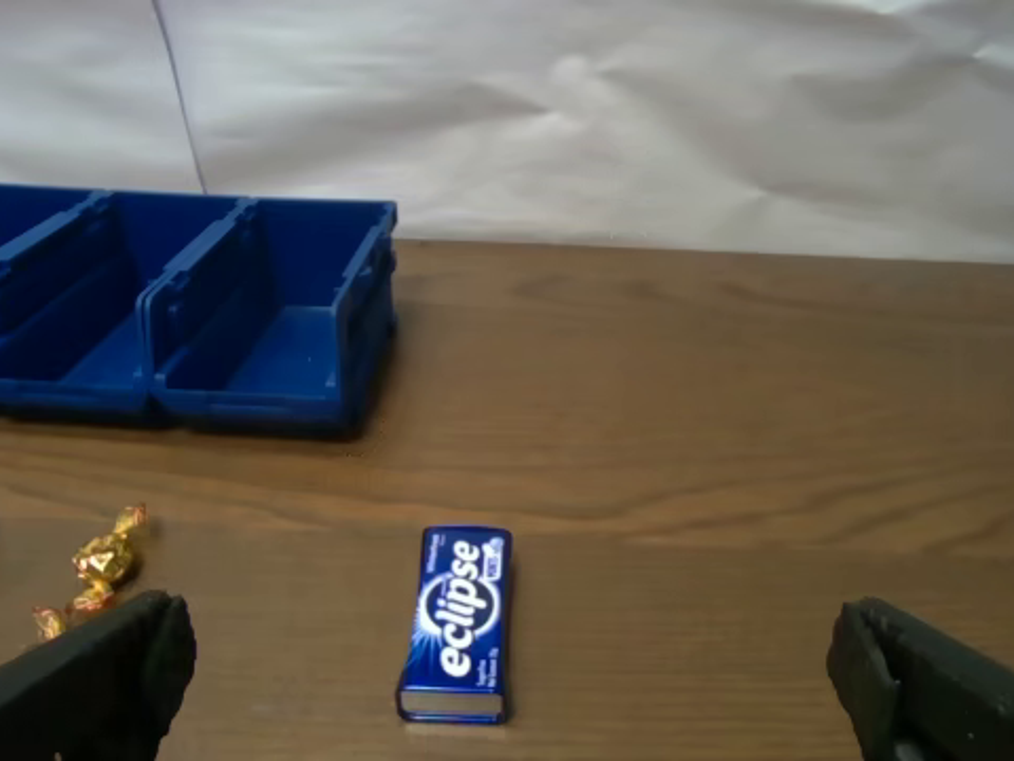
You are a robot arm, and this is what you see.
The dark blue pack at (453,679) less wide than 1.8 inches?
Yep.
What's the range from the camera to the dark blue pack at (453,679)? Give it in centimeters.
24 centimeters.
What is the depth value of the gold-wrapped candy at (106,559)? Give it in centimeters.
29 centimeters.
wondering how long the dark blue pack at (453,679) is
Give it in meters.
0.08 meters.
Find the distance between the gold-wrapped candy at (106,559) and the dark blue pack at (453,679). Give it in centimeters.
16 centimeters.
